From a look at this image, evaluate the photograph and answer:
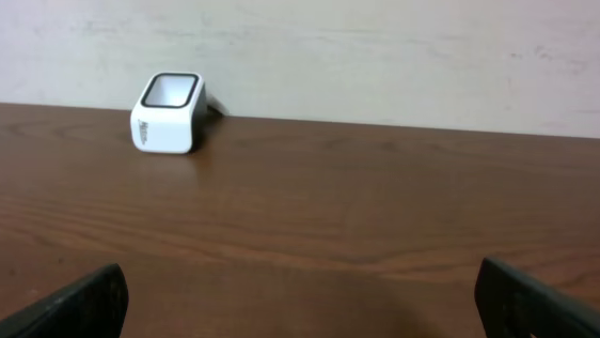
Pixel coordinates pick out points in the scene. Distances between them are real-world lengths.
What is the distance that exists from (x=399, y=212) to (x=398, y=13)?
306mm

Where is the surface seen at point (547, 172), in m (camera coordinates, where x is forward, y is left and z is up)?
(0.481, -0.342, -0.005)

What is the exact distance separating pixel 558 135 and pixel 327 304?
0.54 metres

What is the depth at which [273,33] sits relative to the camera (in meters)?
0.55

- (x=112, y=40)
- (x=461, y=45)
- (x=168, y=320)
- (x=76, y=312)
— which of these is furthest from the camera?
(x=112, y=40)

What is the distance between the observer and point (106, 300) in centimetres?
8.4

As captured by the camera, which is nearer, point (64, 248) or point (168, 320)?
point (168, 320)

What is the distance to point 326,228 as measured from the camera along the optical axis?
36.9 centimetres

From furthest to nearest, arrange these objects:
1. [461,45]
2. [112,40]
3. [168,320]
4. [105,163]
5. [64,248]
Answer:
[112,40] > [461,45] > [105,163] > [64,248] > [168,320]

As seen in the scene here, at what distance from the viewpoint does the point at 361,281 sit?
0.31 metres

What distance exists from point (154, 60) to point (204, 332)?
1.576 feet

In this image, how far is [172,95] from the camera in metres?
0.50

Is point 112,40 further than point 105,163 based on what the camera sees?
Yes

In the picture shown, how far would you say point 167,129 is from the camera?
475 mm

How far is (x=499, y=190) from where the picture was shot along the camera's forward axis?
438 millimetres

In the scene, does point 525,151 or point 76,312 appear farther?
point 525,151

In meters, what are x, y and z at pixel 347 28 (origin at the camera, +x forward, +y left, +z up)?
(0.531, -0.073, 0.215)

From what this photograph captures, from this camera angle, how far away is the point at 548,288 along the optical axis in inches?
2.98

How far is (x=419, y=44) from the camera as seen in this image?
0.53 m

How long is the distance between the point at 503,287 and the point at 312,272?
0.797ft

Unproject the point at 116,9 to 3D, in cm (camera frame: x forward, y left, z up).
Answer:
(54.8, 29.5, 25.7)

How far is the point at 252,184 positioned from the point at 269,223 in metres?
0.08

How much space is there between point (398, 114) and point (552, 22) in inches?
9.79
